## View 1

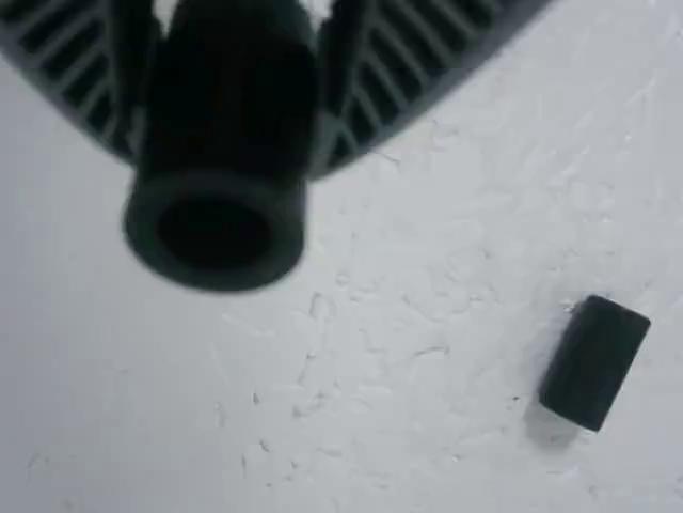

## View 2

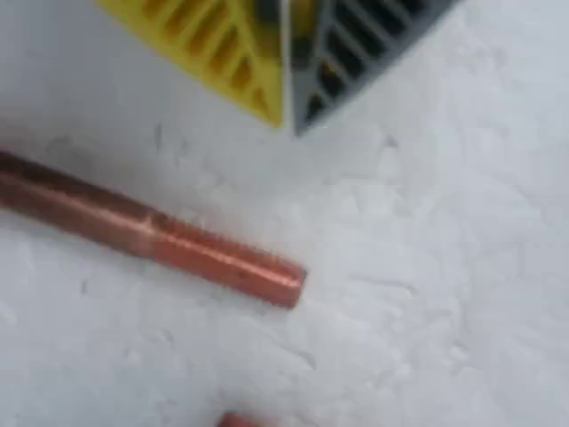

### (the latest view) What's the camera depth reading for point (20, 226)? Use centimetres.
Point (20, 226) lies at roughly 15.8 centimetres from the camera.

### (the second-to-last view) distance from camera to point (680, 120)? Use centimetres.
Point (680, 120) appears at a camera distance of 21.1 centimetres.

